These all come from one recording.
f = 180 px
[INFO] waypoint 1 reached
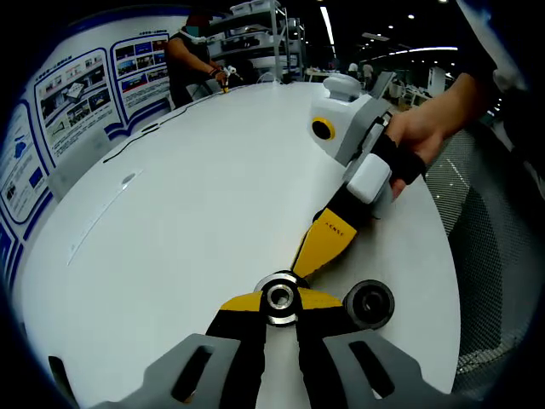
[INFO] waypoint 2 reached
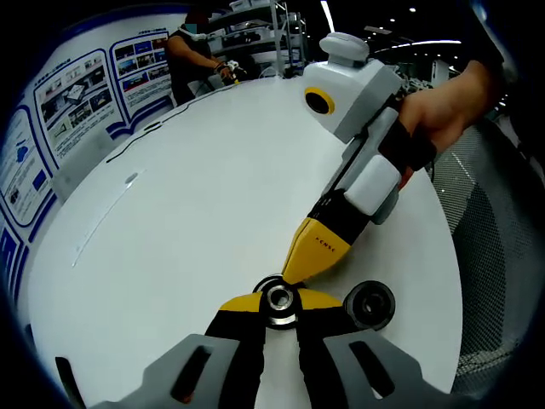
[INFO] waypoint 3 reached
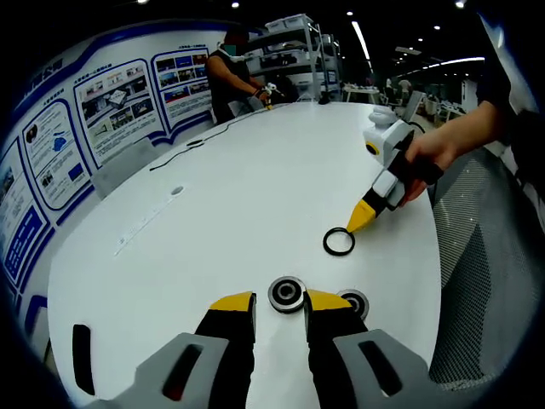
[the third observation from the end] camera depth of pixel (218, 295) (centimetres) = 14
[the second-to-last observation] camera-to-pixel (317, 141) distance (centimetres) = 31
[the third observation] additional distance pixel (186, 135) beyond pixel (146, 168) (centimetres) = 132
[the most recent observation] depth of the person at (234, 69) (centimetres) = 113
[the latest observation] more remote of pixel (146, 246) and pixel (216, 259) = pixel (146, 246)
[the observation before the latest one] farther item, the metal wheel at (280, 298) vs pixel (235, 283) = pixel (235, 283)
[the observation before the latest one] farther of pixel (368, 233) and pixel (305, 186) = pixel (305, 186)
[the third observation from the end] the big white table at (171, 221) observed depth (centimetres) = 21
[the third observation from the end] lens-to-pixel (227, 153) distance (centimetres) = 33
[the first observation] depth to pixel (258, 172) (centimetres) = 27
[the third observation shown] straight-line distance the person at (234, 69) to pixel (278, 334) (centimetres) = 165
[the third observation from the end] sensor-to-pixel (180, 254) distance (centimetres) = 17
